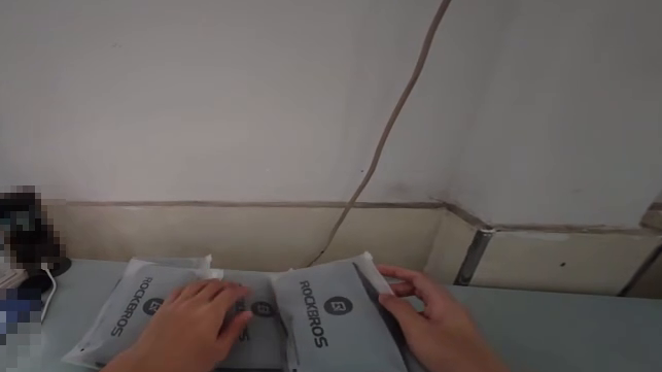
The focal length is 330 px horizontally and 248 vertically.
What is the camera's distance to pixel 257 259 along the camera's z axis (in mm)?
588

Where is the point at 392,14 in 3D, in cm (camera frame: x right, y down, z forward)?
(6.2, -26.2, 45.0)

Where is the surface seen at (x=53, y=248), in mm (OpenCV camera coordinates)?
(-428, 140, 410)

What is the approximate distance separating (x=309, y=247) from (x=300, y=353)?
252mm

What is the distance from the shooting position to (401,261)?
2.203 feet

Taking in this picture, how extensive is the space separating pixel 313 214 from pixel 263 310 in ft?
0.697

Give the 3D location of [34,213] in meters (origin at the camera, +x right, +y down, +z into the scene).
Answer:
(-0.445, 0.058, 0.387)

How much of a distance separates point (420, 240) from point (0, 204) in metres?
0.676

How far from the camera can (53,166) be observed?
42.4 centimetres

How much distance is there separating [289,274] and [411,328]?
16.8 cm

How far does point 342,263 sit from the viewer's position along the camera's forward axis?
18.86 inches

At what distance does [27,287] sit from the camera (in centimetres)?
36.2

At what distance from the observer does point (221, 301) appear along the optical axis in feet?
1.112

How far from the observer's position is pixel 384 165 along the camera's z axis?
0.571m

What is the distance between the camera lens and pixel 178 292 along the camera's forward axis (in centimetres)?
35.2

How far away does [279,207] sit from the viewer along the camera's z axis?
1.818 ft
